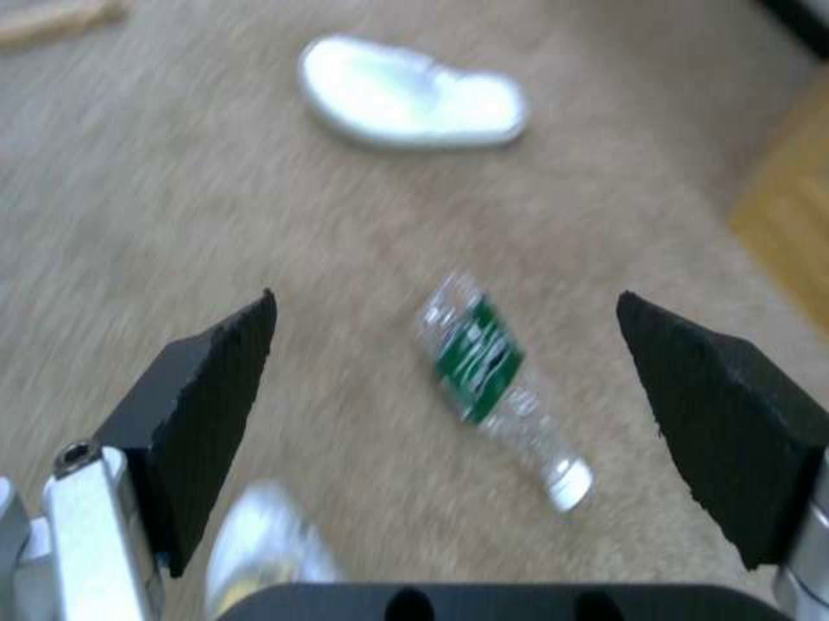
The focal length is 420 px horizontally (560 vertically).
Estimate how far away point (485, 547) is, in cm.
31.4
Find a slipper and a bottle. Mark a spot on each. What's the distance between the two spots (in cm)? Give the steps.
Slipper: pixel (387, 96), depth ~ 42.3 cm
Bottle: pixel (496, 391), depth ~ 32.9 cm
Offset across the image ~ 23.3 cm
Depth offset = 42.3 - 32.9 = 9.4 cm
Distance = sqrt(offset across the image**2 + depth offset**2) = sqrt(23.3**2 + 9.4**2) = 25.1 cm
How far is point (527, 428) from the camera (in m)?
0.345
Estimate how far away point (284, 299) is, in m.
0.343
